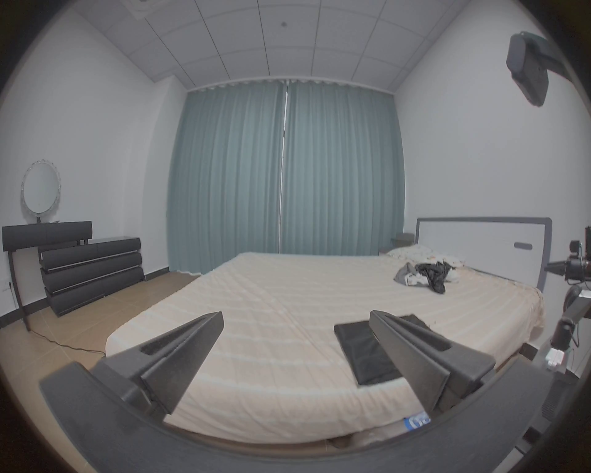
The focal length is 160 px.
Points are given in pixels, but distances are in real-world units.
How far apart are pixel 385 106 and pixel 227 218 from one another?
2833 millimetres

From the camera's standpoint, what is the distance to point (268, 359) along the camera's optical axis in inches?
12.50

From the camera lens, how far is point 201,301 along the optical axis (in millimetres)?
551

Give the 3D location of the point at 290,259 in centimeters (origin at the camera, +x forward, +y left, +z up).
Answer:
(140.6, 3.4, -20.5)

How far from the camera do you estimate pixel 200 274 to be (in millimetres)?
1979

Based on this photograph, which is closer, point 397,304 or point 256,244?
point 397,304

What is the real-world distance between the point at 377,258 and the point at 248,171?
1.793 m

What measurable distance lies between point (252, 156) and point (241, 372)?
209.2cm

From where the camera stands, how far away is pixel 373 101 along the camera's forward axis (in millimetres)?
1797

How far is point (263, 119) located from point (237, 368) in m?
2.424

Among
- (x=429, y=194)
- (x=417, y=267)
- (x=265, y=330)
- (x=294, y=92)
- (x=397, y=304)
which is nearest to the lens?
(x=265, y=330)

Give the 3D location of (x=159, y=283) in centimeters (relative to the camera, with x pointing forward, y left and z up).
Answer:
(150.8, 158.9, -55.5)

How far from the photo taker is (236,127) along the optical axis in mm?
1819

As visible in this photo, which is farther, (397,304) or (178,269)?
(178,269)

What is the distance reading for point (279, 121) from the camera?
1.824 meters

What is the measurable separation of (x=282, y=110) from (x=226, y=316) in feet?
7.798

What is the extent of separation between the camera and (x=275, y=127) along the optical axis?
1831mm

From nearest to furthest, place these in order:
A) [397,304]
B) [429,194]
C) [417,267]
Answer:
[397,304]
[417,267]
[429,194]

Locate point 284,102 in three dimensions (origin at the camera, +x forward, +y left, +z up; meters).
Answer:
(1.798, 0.136, 1.835)

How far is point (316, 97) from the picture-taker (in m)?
1.805

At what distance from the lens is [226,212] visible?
190.7cm

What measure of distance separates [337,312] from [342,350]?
0.209m

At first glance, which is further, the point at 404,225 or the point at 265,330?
the point at 404,225
